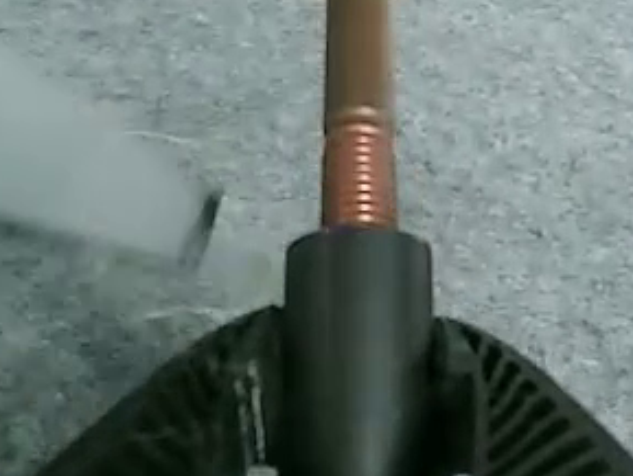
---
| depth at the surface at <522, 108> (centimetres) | 35.5 |
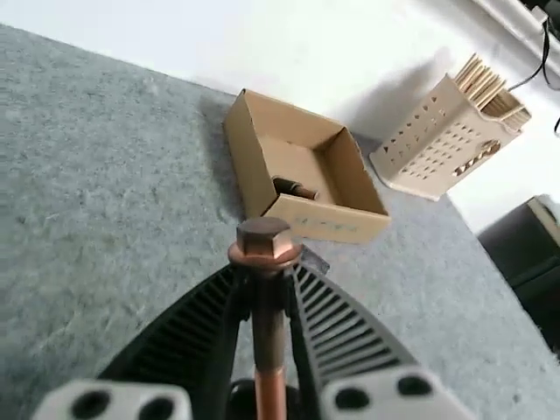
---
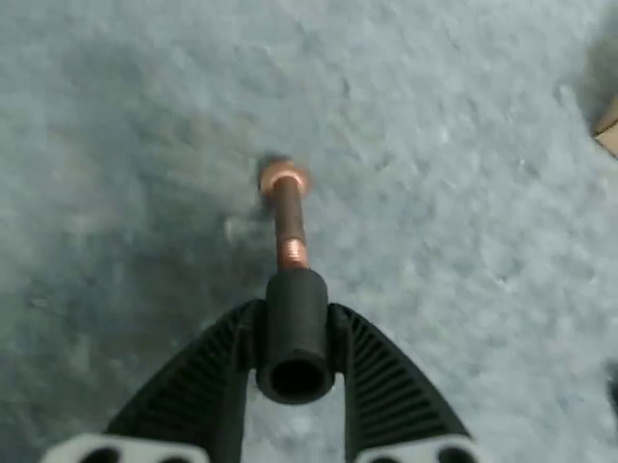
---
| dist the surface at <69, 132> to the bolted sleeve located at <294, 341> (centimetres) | 11.5 |
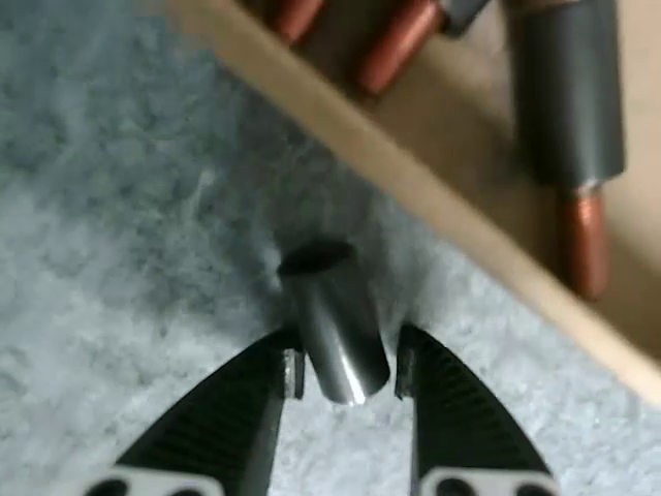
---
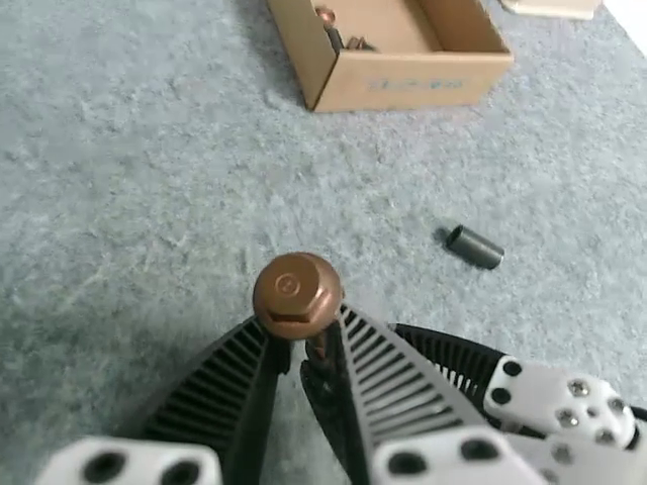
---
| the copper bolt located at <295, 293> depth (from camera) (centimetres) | 11.1 |
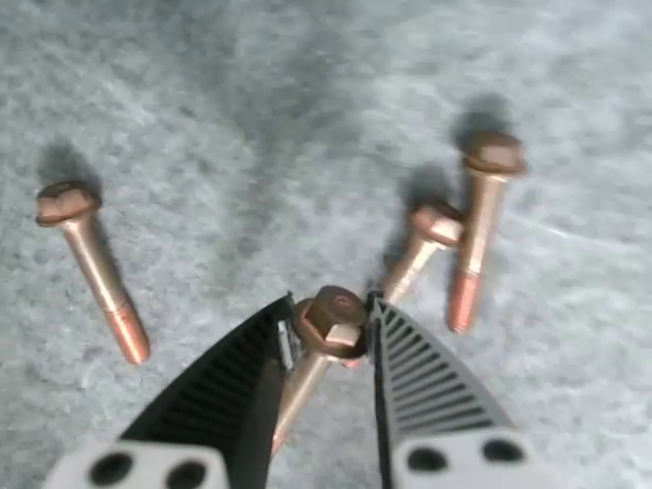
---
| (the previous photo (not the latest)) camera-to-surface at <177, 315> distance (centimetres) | 19.3 |
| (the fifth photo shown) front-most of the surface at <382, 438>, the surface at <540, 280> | surface at <382, 438> |
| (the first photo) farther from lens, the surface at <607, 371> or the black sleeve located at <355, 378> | surface at <607, 371> |
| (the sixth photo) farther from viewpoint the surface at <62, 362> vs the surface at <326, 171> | surface at <62, 362> |
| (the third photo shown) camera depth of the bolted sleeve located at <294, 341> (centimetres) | 11.0 |
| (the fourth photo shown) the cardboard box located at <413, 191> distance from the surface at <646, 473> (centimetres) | 15.3 |
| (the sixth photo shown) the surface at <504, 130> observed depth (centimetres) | 14.8 |
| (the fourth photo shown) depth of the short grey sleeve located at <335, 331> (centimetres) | 11.1 |
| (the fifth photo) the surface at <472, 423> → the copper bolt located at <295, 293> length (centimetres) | 4.9 |
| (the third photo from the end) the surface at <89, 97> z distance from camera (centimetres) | 10.5 |
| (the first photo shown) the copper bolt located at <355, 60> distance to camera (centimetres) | 14.3 |
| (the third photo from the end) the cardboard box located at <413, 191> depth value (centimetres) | 6.9 |
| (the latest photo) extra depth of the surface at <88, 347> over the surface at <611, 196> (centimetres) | 3.3 |
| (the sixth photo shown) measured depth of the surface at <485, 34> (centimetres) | 13.6 |
